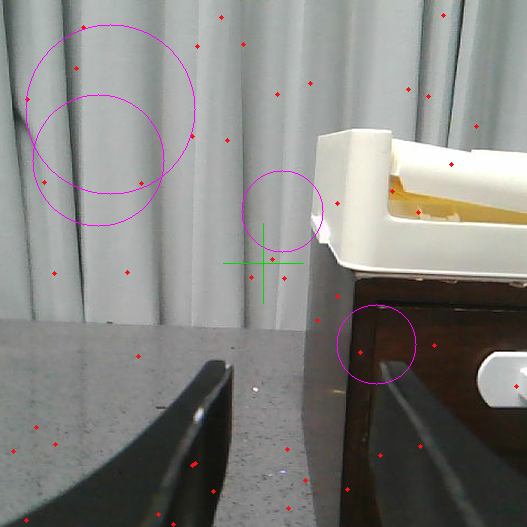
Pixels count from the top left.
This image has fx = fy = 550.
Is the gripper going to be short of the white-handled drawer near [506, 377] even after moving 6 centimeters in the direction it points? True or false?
True.

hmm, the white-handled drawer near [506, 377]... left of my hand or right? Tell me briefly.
For the white-handled drawer near [506, 377], it's right.

